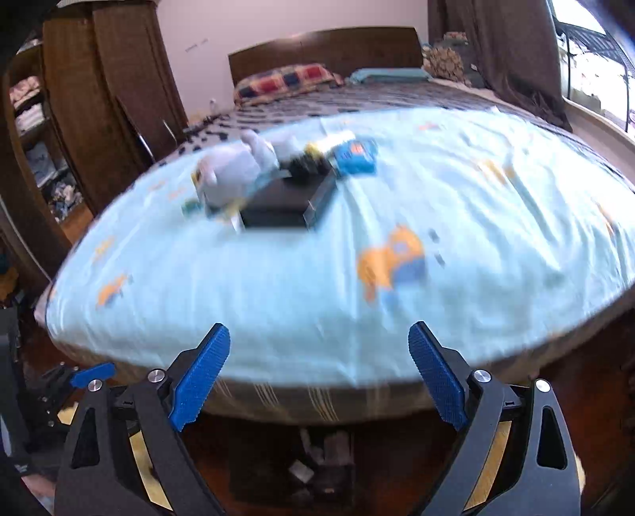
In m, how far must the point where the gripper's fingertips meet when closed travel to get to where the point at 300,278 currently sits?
0.043

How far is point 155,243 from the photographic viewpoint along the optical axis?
246 millimetres

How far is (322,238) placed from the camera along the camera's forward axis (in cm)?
18.2

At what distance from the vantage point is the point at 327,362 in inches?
5.62

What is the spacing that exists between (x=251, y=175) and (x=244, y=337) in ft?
0.626

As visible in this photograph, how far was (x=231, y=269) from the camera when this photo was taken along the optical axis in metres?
0.182

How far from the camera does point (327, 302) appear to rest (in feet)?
0.487

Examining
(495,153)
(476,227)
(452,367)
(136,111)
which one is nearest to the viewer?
(452,367)

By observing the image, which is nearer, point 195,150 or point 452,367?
point 452,367

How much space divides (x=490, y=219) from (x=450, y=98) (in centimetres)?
87.8

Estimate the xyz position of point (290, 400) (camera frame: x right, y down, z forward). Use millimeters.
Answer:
(-19, 103, 159)

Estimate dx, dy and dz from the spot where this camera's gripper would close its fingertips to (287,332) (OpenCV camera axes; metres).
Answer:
(-0.019, 0.008, 0.018)

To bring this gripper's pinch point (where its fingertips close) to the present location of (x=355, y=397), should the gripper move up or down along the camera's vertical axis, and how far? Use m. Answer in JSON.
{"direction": "down", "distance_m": 0.058}

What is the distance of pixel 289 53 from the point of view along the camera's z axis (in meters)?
1.316

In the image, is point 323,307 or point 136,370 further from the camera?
point 136,370

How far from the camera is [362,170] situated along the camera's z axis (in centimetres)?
24.6

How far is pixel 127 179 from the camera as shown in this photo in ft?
3.712

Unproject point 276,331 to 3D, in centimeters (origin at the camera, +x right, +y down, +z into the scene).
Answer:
(-2.5, 4.4, 14.8)

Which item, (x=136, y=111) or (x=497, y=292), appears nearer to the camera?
(x=497, y=292)

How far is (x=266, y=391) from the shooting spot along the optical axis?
156 millimetres

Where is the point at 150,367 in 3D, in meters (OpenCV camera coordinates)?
(-0.153, 0.098, 0.171)

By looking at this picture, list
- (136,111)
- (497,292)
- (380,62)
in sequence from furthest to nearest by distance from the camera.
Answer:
1. (380,62)
2. (136,111)
3. (497,292)

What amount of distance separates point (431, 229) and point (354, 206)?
0.068m

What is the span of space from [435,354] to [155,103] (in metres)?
2.124

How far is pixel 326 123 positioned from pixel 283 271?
1.395ft

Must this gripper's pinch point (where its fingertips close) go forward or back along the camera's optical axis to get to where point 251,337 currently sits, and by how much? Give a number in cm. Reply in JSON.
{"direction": "forward", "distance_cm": 2.1}

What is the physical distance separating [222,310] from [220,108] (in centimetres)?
207.4
